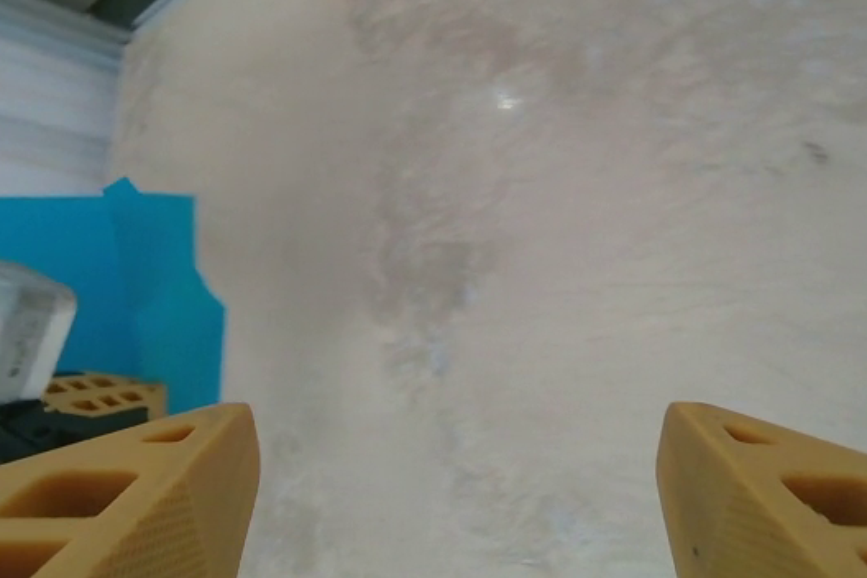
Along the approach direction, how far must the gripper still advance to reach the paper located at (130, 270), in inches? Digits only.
7.4
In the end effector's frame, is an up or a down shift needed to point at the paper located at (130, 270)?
down
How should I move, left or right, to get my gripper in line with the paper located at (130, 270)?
left
